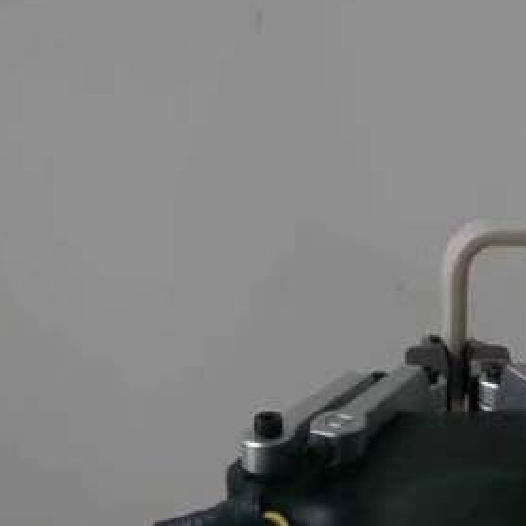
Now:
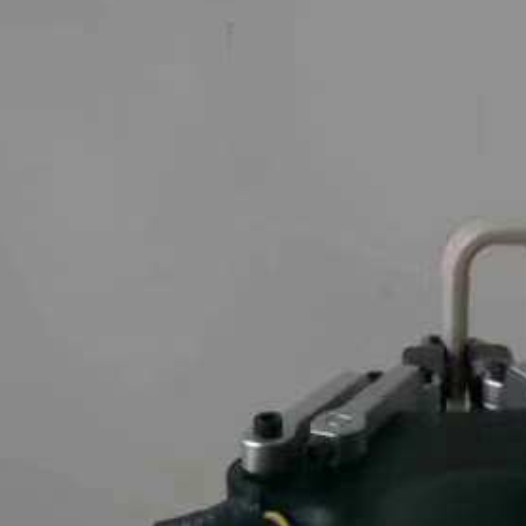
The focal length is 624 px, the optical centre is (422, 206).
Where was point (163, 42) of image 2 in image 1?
[196, 21]
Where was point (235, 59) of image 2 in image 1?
[267, 42]
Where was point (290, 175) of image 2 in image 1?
[316, 160]
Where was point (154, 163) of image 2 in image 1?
[180, 141]
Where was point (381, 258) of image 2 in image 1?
[401, 248]
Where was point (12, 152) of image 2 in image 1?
[40, 122]
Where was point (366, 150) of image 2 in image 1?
[392, 140]
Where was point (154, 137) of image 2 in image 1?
[182, 115]
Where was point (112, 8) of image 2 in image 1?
out of view
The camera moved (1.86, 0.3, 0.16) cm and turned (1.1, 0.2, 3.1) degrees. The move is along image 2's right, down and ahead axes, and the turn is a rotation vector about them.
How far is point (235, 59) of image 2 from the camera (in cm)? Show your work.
In image 1: (267, 42)
Lens distortion: small
Without the rotation = (267, 42) rotated by (-1.1, -0.2, -3.1) degrees = (257, 63)
Disparity in x = 257 - 235 = 22 px
Pixels from centre = 257 - 422 = -165 px
Depth = (focal length × move right - pixels from centre × move ahead) / disparity = (624 × 1.86 - (-165) × 0.16) / 22 = (1160.64 - (-26.4)) / 22 = 1187.04 / 22 = 54.0 cm
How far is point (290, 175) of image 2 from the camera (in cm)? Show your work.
In image 1: (316, 160)
Lens distortion: small
Without the rotation = (316, 160) rotated by (-1.1, -0.2, -3.1) degrees = (312, 178)
Disparity in x = 312 - 290 = 22 px
Pixels from centre = 312 - 422 = -110 px
Depth = (focal length × move right - pixels from centre × move ahead) / disparity = (624 × 1.86 - (-110) × 0.16) / 22 = (1160.64 - (-17.6)) / 22 = 1178.24 / 22 = 53.6 cm
